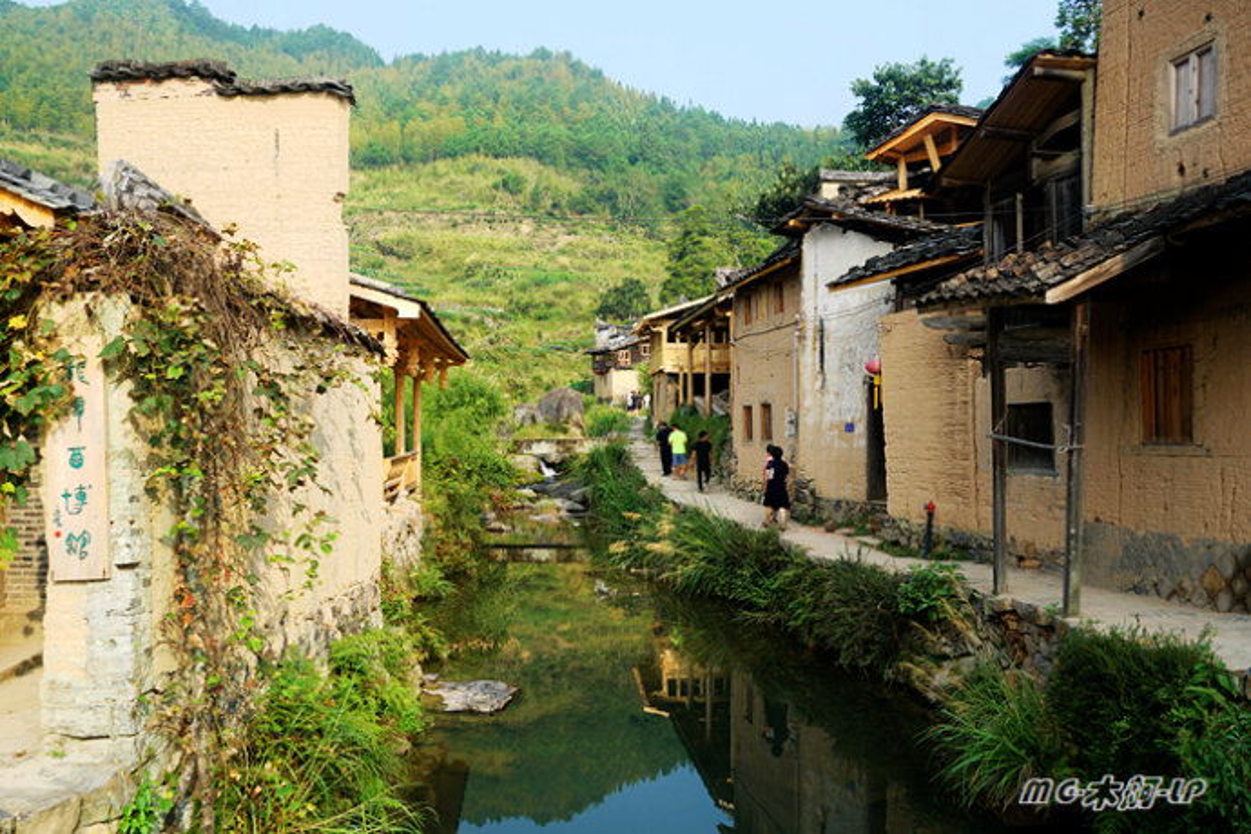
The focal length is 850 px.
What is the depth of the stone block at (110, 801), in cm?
367.2
